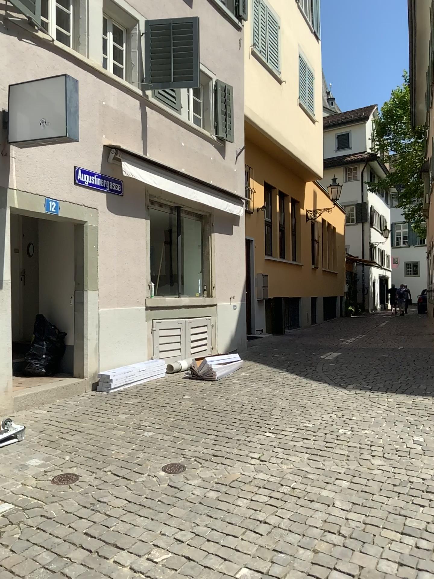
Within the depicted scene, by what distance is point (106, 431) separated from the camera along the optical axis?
4402mm

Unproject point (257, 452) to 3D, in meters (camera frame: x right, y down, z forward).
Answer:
(0.32, 1.33, 3.90)

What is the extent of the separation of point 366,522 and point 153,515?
1255 mm

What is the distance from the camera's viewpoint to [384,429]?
4.55 metres

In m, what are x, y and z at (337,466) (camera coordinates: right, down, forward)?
(0.91, 1.36, 3.68)

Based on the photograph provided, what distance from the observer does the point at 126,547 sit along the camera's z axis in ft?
8.28

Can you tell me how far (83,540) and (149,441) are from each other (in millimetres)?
1579

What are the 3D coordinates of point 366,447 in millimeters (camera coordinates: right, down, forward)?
(1256, 1355, 4086)

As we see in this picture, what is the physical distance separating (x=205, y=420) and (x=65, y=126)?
3.13m

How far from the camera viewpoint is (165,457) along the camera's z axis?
3785mm

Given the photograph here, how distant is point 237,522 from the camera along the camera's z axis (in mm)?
2812

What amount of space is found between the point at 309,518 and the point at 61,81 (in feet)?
14.1

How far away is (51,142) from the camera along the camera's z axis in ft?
15.1

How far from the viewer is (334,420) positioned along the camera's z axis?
4.76 m

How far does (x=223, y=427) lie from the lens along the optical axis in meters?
4.49

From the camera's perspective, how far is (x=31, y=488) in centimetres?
317
